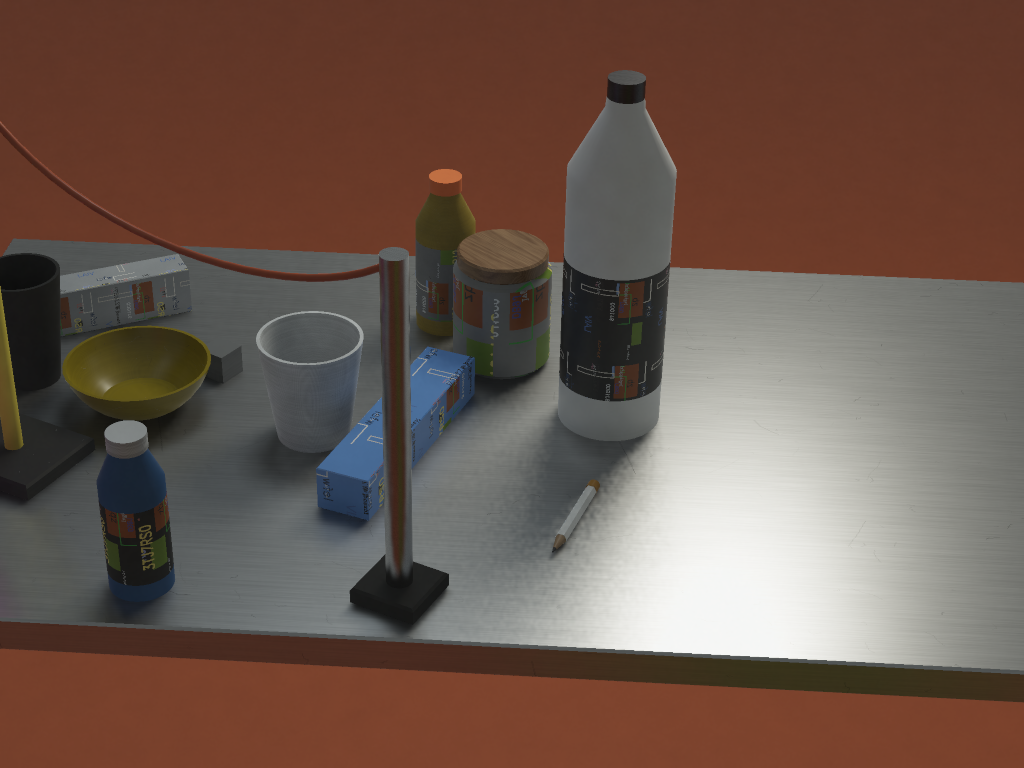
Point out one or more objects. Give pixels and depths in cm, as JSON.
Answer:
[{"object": "bottle", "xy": [439, 250], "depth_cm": 164.9}]

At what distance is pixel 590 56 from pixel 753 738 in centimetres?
248.3

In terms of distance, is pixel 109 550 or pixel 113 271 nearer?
pixel 109 550

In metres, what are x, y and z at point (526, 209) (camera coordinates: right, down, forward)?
(0.031, -0.368, 3.854)

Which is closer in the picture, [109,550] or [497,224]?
[109,550]

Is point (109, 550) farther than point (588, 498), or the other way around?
point (588, 498)

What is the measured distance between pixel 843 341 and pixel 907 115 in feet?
9.036

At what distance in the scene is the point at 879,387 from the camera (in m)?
1.633

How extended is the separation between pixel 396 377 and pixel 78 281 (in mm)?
538

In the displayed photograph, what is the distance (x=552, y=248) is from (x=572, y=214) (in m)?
2.245

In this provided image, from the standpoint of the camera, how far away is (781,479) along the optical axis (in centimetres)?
150.7

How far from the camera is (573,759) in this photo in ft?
8.031

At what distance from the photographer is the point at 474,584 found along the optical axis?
138.0cm

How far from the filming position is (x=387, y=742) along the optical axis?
2.469m

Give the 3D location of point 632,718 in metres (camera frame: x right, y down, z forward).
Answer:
(0.166, 0.461, 2.519)

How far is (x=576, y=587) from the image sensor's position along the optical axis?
137.9 cm

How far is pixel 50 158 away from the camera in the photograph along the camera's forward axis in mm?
4024

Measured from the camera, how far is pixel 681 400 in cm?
160.8
